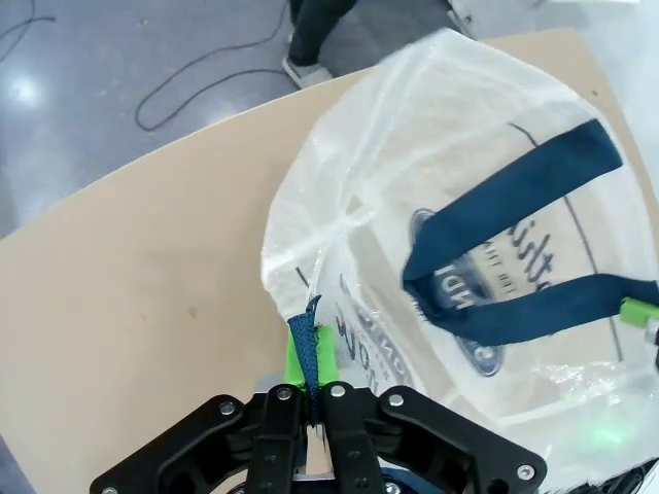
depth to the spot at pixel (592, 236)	19.5 cm
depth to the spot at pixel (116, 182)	38.2 cm
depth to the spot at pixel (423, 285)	25.5 cm
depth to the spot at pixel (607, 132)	16.0 cm
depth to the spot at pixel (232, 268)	39.7 cm
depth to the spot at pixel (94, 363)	36.2 cm
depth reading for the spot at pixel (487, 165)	21.3 cm
